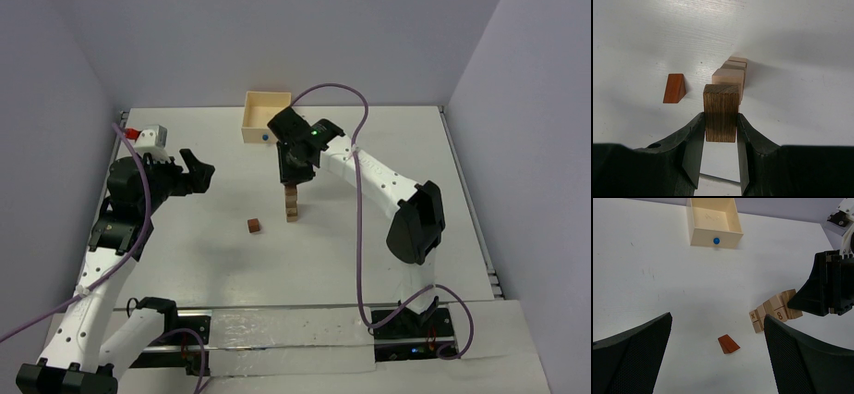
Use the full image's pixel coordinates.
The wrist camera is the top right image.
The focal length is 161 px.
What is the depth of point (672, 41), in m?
0.28
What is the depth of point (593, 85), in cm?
34.2
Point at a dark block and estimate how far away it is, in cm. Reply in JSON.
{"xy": [721, 106], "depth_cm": 14.0}
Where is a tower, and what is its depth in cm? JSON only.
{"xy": [730, 77], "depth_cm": 15.3}
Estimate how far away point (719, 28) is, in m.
0.26
